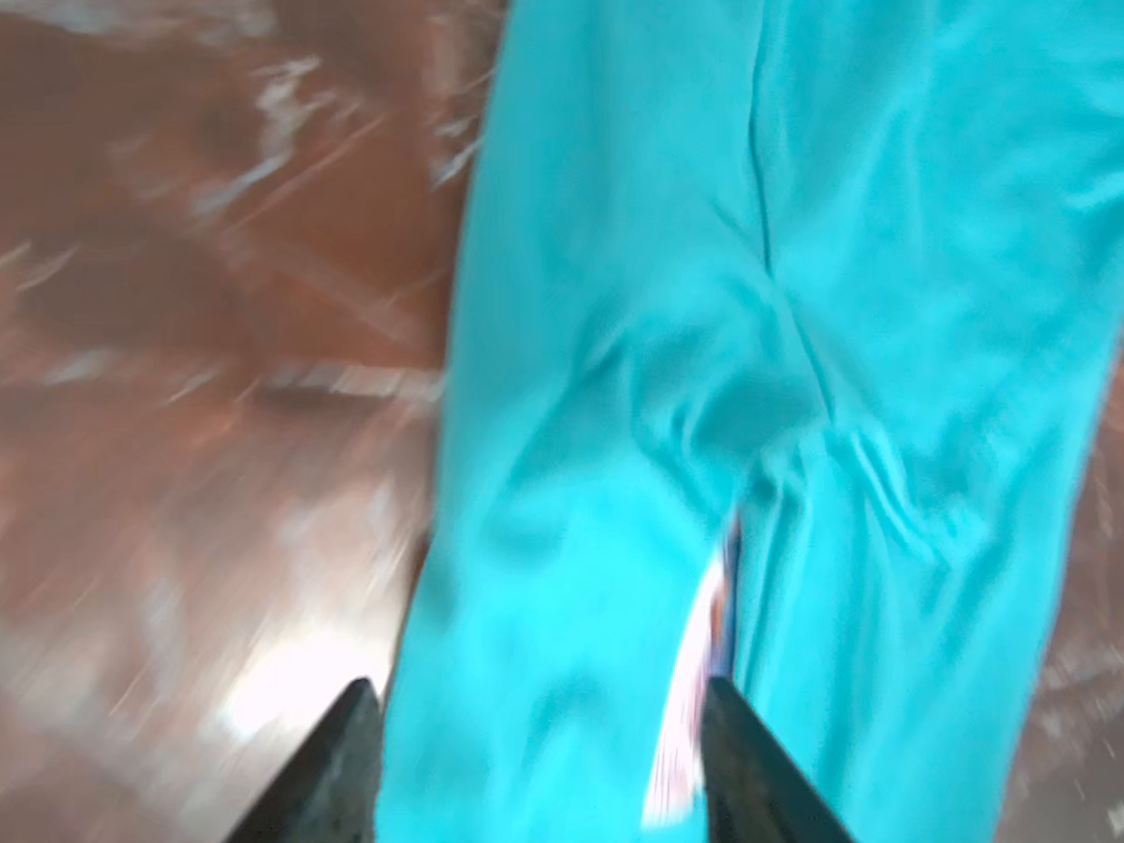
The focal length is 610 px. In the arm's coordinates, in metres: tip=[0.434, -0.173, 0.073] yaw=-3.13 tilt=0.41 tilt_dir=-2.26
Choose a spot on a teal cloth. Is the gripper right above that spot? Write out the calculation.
Teal cloth: pixel (859, 128)
Where the gripper would land: (472, 566)
Offset right in the image ≈ 0.095 m
Offset up in the image ≈ 0.095 m
Image right, in the arm's axes = (cos(yaw), sin(yaw)) = (cos(-3.13), sin(-3.13)) = (-1.000, -0.012)
Image up, in the arm's axes = (-sin(yaw), cos(yaw)) = (0.012, -1.000)
Move = offset right × image right + offset up × image up = 0.095 × (-1.000, -0.012) + 0.095 × (0.012, -1.000) = (-0.094, -0.096) m
New position = tip + move = (0.434, -0.173) + (-0.094, -0.096) = (0.340, -0.269) m
Distance to move = √((-0.094)² + (-0.096)²) = 0.134 m
Lined up (within 0.02 m)? 0.134 ≥ 0.02, so no
